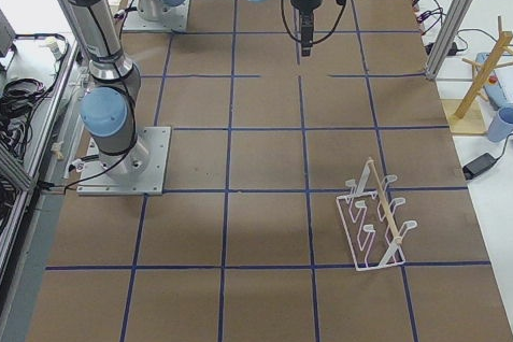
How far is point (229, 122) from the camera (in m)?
1.313
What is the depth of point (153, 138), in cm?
126.7
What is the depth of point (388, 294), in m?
1.025
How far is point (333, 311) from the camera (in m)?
1.002
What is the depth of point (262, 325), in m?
0.988
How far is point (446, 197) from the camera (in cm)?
116.0
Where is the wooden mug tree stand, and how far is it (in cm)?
(466, 114), 139.6 cm
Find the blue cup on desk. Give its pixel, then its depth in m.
(507, 118), 1.309 m
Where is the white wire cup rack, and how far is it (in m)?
(368, 209), 1.146 m
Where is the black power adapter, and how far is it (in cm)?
(478, 166), 128.7 cm
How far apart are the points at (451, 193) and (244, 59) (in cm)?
85.8
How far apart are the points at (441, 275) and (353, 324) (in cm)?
27.8
